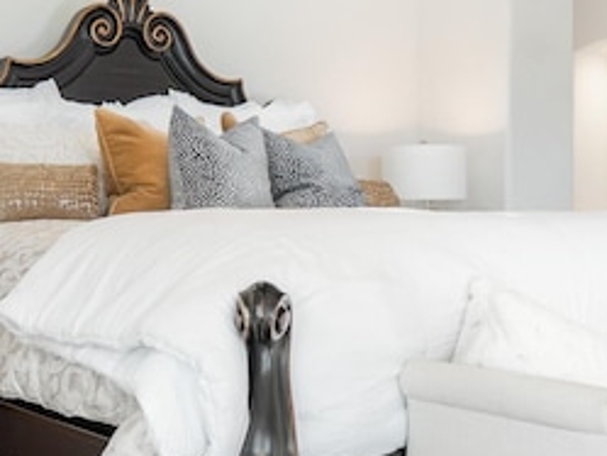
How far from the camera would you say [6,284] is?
9.04ft

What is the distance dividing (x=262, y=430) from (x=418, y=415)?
330mm

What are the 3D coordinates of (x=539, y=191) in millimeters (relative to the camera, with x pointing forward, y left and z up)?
(5156, -1087, 168)

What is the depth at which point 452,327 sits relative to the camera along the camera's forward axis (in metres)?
2.22

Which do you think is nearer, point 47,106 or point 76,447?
point 76,447

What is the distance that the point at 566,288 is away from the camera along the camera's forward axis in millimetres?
2529

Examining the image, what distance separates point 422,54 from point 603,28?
1.73m

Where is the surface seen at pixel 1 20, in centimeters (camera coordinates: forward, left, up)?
(400, 107, 74)

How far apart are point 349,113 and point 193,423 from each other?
132 inches

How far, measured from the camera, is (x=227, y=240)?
2155 mm

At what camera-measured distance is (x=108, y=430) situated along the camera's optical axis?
91.8 inches

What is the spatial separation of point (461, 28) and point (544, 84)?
461mm

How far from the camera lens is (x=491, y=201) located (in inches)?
200

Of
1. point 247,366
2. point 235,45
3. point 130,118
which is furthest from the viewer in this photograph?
point 235,45

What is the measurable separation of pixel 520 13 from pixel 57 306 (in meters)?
3.26

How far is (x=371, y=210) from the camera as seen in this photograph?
8.70 ft

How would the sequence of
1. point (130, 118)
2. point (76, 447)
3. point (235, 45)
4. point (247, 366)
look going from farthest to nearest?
1. point (235, 45)
2. point (130, 118)
3. point (76, 447)
4. point (247, 366)

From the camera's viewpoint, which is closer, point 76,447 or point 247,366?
point 247,366

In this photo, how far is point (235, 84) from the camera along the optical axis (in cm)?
455

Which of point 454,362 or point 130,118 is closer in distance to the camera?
point 454,362

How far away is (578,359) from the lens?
2.20 m

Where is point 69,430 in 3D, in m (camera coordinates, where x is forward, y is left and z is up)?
(2.45, 0.51, -0.44)

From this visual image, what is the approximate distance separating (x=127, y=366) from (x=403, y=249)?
59 cm
